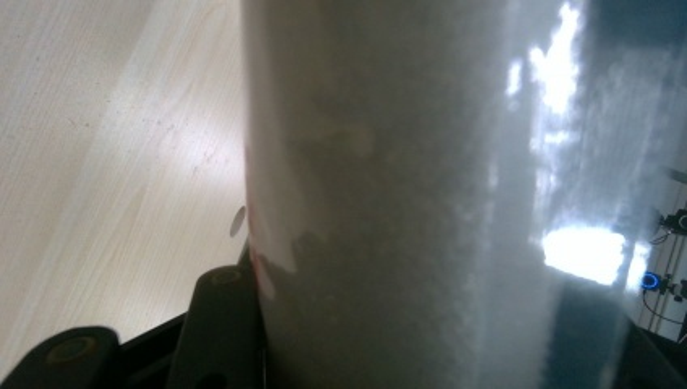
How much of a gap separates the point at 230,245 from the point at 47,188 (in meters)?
0.420

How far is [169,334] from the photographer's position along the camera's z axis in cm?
6.7

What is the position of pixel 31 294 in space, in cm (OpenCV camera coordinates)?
(-18.2, 5.9, 20.5)

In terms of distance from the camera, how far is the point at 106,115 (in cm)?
21.2

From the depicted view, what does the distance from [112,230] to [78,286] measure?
4.2cm

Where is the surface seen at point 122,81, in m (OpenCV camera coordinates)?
(-0.136, -0.069, 0.216)

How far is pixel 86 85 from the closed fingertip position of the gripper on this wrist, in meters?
0.181

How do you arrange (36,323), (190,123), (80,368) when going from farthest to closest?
(190,123)
(36,323)
(80,368)

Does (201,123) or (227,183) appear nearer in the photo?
(201,123)

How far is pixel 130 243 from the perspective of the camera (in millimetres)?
288

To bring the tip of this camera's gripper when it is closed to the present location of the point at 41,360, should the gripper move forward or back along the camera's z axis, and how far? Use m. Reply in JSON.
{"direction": "back", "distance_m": 0.060}

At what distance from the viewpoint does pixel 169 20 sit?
0.785ft

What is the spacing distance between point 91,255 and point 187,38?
173 mm

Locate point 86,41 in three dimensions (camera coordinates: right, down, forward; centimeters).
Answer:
(-13.3, -7.9, 18.1)

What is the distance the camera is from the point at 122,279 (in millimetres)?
294

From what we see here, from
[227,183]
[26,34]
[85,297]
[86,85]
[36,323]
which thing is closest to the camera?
[26,34]

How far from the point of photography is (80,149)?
0.202 metres

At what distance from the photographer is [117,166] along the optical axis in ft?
0.787

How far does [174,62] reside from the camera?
0.261 m

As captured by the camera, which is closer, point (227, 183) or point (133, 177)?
point (133, 177)

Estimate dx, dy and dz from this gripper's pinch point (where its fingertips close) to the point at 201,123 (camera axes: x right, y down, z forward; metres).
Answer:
(-0.145, -0.074, 0.227)

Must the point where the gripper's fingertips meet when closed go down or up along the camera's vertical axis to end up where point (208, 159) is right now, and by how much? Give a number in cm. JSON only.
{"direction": "up", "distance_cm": 4.4}

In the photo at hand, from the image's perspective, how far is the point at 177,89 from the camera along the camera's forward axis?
0.279 m

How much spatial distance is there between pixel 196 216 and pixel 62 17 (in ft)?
0.880

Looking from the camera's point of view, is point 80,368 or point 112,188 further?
point 112,188

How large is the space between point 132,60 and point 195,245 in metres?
0.267

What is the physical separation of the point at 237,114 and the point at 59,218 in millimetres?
245
